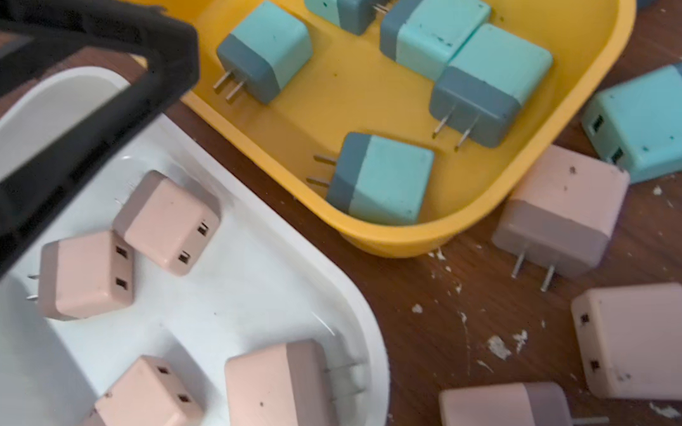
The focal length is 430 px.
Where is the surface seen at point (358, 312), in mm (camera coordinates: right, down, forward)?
(6, 35, 162)

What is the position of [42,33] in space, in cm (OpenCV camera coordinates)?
(-6.0, -3.4, 7.7)

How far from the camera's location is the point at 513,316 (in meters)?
0.226

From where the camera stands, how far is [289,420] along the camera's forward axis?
0.184 metres

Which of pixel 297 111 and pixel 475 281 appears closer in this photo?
pixel 475 281

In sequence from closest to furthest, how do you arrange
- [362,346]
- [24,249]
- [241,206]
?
[24,249] → [362,346] → [241,206]

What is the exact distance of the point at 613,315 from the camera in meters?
0.199

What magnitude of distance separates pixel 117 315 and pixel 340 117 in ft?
0.588

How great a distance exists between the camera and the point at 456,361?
0.220 metres

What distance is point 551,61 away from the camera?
0.795 ft

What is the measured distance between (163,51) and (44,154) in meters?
0.040

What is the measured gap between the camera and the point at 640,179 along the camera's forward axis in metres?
0.237

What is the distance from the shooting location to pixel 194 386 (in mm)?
218

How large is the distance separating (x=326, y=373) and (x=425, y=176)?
103 millimetres

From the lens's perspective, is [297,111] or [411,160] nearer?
[411,160]

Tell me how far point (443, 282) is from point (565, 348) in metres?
0.058

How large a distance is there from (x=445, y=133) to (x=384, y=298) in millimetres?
97

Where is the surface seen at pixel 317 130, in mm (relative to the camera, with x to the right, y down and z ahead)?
(-16, -49, 274)

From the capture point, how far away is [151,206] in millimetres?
229

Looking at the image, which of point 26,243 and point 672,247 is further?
point 672,247

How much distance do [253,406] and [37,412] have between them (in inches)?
4.89

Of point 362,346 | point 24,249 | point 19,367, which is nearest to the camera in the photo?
point 24,249

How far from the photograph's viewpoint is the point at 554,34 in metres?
0.240
